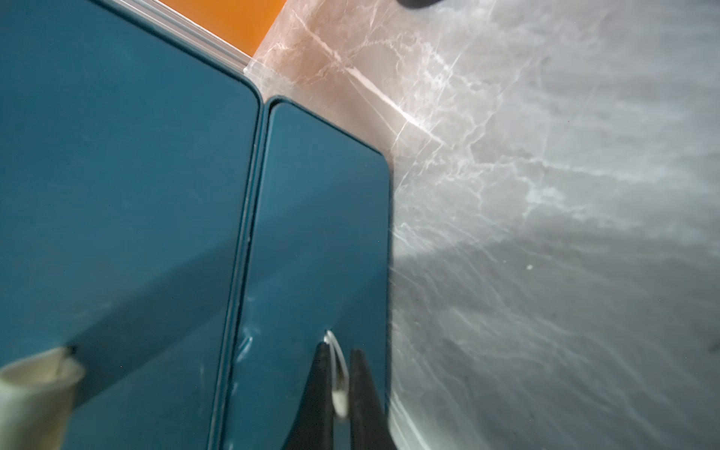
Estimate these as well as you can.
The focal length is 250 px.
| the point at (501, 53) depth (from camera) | 0.11 m. |
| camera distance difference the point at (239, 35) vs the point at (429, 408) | 0.42 m. |
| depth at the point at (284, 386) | 0.09 m. |
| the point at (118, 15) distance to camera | 0.07 m. |
